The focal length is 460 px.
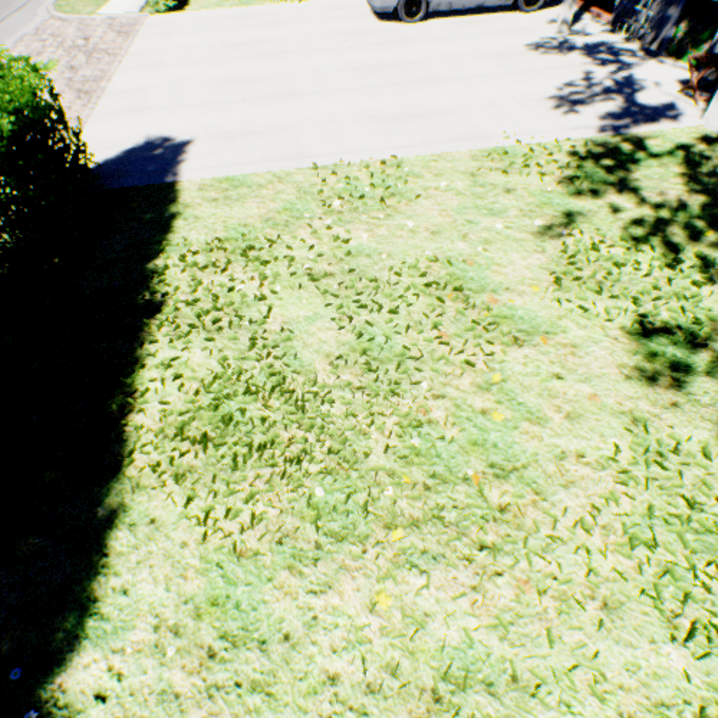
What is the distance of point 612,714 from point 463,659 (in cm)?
80

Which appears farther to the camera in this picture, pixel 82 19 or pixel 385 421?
pixel 82 19

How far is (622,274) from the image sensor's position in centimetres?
506

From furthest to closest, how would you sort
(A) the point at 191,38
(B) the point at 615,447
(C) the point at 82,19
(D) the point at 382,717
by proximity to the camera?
1. (C) the point at 82,19
2. (A) the point at 191,38
3. (B) the point at 615,447
4. (D) the point at 382,717

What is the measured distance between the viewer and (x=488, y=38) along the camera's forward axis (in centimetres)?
1019

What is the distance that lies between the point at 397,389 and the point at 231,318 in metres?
1.88

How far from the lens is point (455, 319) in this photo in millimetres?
4653

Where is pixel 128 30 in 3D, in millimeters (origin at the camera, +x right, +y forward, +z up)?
(-6257, 11467, 8913)

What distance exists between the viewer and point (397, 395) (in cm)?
406

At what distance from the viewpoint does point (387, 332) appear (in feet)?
14.6

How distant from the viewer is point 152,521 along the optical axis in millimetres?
3370

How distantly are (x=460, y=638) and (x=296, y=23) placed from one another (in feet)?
44.9

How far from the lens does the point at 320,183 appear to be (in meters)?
6.25

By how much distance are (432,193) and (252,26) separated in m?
9.19

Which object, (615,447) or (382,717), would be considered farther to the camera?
(615,447)

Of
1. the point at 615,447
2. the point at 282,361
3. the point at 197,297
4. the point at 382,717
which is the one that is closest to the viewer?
the point at 382,717

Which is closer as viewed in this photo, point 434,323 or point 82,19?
point 434,323

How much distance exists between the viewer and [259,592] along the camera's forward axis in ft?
10.2

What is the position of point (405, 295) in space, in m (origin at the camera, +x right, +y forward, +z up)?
(0.48, 4.88, 0.70)

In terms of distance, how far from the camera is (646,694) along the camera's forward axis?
2.82m

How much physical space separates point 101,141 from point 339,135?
4054 mm

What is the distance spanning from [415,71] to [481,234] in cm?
554

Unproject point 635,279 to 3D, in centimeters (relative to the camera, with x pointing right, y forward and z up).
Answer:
(290, 501, 87)
